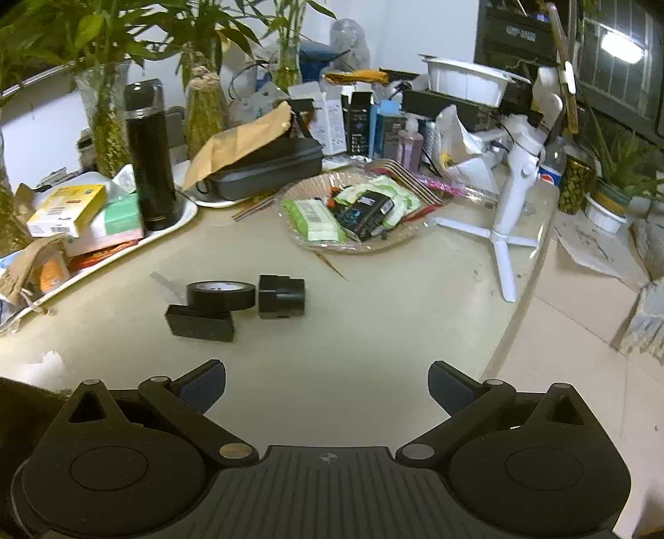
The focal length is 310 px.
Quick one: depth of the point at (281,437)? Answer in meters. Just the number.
0.229

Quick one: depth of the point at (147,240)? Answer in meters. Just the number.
0.394

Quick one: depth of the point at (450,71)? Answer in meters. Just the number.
0.575

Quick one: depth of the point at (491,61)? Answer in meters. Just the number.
0.879

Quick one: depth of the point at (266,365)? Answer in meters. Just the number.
0.281

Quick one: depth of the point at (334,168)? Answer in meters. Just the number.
0.631

